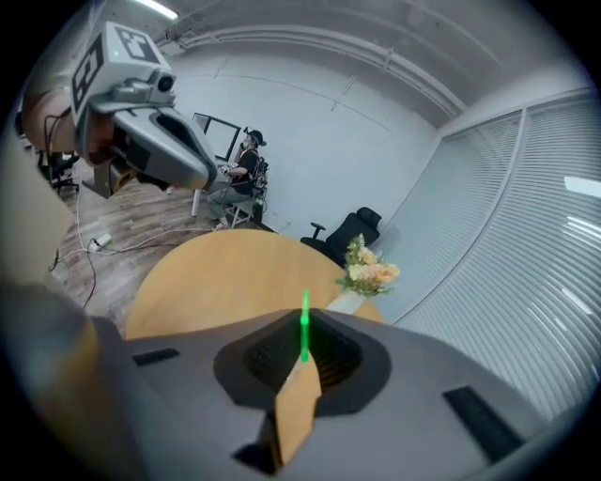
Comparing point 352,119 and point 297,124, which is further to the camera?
point 297,124

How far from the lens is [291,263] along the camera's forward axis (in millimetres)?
692

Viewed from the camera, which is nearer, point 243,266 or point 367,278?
point 367,278

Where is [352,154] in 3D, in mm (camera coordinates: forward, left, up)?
(1628, -639, 1095)

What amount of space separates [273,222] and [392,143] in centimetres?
205.9

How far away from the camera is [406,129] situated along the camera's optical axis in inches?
51.70

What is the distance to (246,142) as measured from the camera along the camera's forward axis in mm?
1445

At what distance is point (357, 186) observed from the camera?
1747 mm

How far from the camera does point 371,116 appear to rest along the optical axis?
1.390 m

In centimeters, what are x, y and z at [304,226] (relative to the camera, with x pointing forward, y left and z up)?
(215.7, -2.3, 18.6)

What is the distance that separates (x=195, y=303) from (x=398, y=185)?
2.165 metres

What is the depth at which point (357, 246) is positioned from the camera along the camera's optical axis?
0.436 meters

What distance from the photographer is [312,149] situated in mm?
1743

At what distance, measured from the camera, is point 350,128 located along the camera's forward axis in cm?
151.5

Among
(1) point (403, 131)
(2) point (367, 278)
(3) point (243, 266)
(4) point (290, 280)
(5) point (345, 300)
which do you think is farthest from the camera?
(1) point (403, 131)

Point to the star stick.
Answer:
(304, 325)

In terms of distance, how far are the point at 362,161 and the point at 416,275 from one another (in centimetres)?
151.0

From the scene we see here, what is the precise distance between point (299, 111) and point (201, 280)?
89.46 inches
